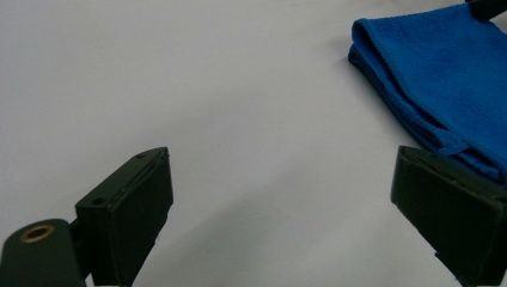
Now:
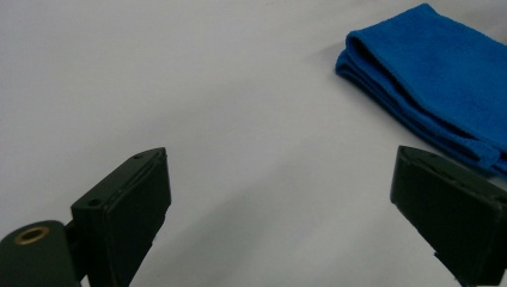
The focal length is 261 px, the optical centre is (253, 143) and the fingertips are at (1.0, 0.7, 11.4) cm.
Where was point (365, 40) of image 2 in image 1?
[371, 28]
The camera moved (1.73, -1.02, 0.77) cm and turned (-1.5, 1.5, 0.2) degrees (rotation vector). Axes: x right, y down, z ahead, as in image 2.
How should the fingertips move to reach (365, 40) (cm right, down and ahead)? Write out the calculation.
In image 1: (371, 28)
Lens distortion: too large to triangulate
Depth by eye: about 20.2 cm
Right of the camera = (x - centre x) * depth / focal length = (365 - 253) * 20.2 / 261 = 8.7 cm
Down from the camera = (y - centre y) * depth / focal length = (40 - 143) * 20.2 / 261 = -8.0 cm
Offset = (right, down, depth) - fingertips = (8.7, -8.0, 20.2) - (1.0, 0.7, 11.4) = (7.7, -8.7, 8.8) cm
Between the fingers? no
